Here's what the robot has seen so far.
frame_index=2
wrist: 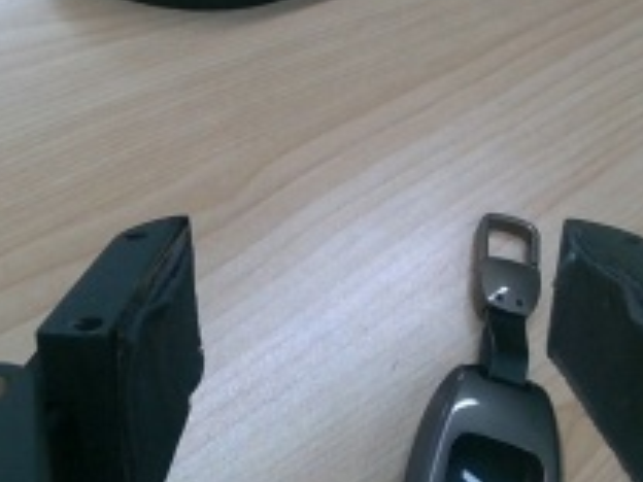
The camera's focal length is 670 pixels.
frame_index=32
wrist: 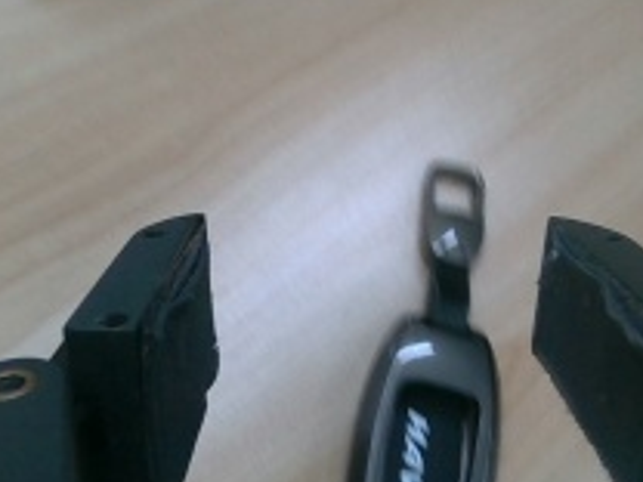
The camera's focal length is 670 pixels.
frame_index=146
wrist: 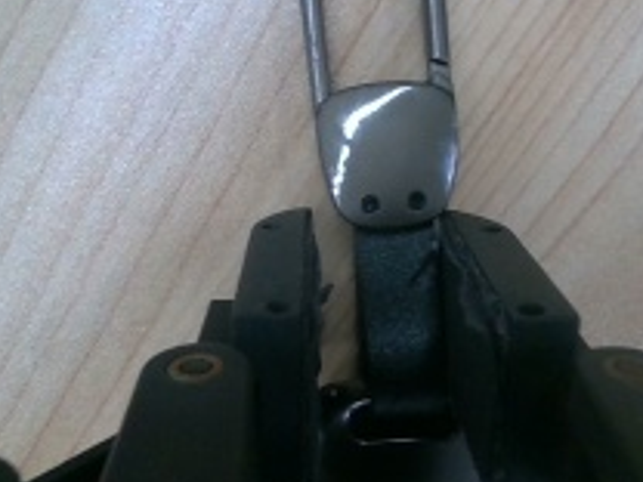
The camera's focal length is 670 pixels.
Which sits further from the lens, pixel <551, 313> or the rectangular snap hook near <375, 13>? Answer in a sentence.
Between the rectangular snap hook near <375, 13> and pixel <551, 313>, the more distant from the lens is the rectangular snap hook near <375, 13>.
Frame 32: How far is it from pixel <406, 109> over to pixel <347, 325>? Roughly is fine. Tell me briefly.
Straight-line distance, pixel <406, 109> to pixel <347, 325>: 0.09 metres.
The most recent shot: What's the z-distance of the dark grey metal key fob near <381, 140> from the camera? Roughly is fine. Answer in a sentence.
The camera sees the dark grey metal key fob near <381, 140> at a depth of 0.09 metres.
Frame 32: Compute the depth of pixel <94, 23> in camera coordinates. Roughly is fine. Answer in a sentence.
The camera depth at pixel <94, 23> is 0.26 metres.
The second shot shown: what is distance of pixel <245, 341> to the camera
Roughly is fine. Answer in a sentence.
Along the camera's viewing axis, pixel <245, 341> is 0.21 metres out.
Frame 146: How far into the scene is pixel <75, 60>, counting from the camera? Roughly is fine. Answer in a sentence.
Relative to the camera, pixel <75, 60> sits at a depth of 0.11 metres.
